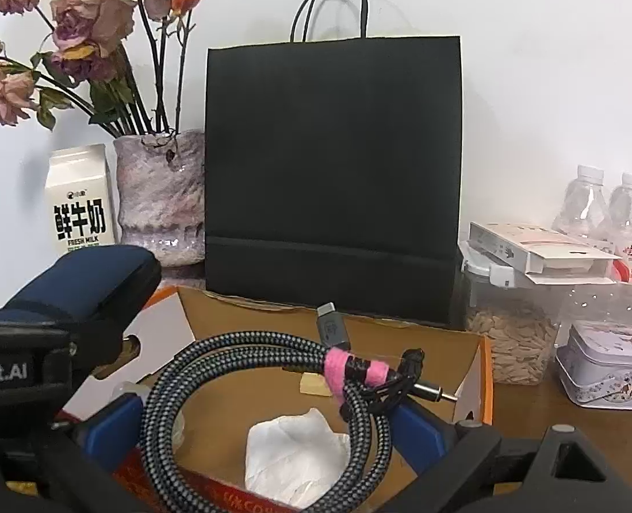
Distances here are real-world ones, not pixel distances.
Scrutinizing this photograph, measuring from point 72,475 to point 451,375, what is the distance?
354 millimetres

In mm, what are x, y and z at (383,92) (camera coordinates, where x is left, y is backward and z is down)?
(-61, -354, -144)

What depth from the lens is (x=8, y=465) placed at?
0.212 feet

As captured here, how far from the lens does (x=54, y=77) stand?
16.13 inches

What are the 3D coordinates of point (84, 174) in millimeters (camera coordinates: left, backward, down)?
(250, -416, -96)

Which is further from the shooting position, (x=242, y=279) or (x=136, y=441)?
(x=242, y=279)

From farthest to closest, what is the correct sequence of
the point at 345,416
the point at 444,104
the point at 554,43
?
the point at 554,43 → the point at 444,104 → the point at 345,416

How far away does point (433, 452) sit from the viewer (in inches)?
4.03

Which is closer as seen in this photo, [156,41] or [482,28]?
[156,41]

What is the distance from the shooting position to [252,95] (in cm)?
39.2

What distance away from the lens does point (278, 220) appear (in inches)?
16.30

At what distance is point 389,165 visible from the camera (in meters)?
0.368

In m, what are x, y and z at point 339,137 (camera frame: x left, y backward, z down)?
(-0.022, -0.377, -0.108)

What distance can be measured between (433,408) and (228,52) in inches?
15.30

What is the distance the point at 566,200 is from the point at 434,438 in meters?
0.430

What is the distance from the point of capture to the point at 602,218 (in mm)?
408

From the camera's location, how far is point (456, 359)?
0.358 metres

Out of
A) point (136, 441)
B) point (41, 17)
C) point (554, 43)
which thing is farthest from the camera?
point (41, 17)

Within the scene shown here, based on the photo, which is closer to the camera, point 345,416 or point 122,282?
point 345,416

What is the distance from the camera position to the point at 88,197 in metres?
0.416

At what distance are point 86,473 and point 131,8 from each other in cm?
41.0

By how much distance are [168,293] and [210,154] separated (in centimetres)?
15.4
